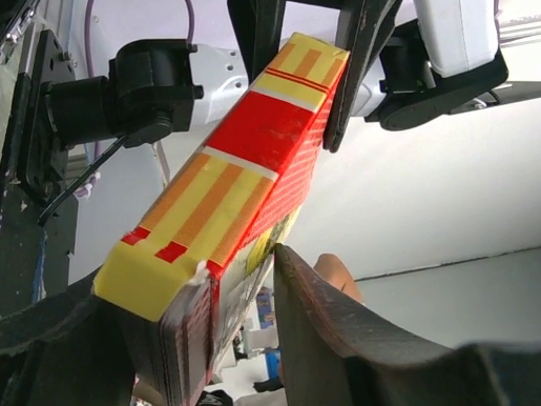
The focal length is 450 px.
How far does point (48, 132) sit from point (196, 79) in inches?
5.89

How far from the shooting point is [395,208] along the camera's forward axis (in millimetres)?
1913

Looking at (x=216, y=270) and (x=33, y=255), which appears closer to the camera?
(x=216, y=270)

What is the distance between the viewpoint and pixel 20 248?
1.137 ft

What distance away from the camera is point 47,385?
0.06 metres

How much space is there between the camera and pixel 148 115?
1.317 feet

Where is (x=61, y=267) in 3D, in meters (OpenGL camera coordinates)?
(-0.197, -0.061, -0.411)

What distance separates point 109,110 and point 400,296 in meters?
2.52

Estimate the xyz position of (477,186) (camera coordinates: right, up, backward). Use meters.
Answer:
(0.810, 0.065, -1.858)

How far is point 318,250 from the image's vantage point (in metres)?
2.17

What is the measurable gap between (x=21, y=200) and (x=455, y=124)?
4.444 feet

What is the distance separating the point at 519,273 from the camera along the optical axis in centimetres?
274.0

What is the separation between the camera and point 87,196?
1.651ft

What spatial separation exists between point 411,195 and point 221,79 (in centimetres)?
152.8

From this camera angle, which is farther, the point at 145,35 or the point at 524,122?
the point at 524,122

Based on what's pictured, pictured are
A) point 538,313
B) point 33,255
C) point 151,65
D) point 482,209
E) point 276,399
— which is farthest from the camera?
point 538,313

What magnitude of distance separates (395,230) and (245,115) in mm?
2091

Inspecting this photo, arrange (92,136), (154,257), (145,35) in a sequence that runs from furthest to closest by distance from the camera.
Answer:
(145,35) > (92,136) > (154,257)

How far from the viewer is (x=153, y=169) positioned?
0.91 metres

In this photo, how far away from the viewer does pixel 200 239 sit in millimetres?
86

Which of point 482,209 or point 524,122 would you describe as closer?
point 524,122

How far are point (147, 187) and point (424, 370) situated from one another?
82.3cm

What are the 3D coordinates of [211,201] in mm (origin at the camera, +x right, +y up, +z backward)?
(-12, 0, -93)
